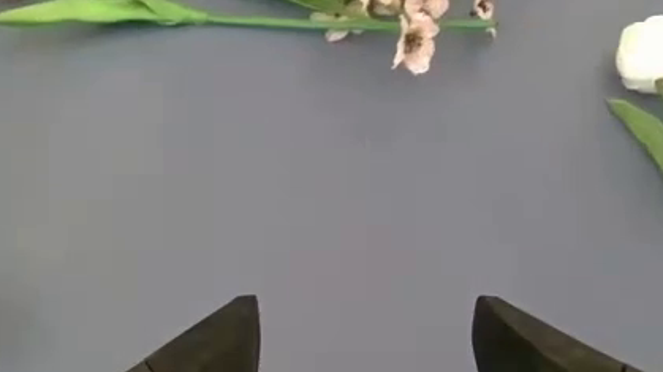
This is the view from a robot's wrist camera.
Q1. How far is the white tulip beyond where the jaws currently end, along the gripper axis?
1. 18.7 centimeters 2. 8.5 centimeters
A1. 1.

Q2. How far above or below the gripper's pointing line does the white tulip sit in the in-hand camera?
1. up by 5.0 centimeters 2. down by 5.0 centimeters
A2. 1.

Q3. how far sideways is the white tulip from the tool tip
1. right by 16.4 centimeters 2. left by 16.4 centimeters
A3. 1.

